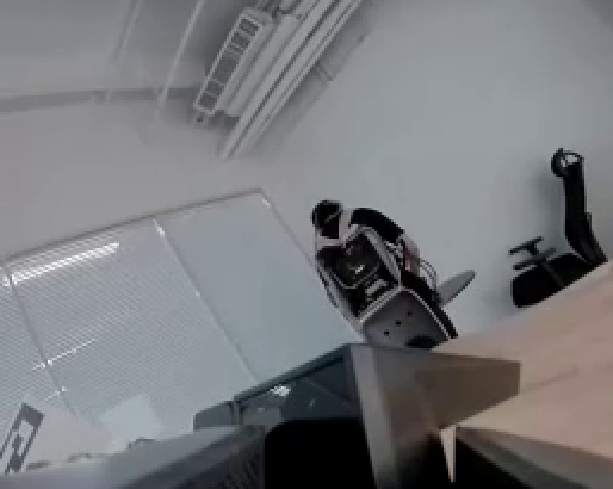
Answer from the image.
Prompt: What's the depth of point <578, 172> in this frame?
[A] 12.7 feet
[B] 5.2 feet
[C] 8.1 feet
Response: B

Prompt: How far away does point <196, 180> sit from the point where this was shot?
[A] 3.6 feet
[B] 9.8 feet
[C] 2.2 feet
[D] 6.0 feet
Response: B

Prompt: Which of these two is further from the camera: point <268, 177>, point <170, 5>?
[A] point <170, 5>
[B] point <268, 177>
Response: B

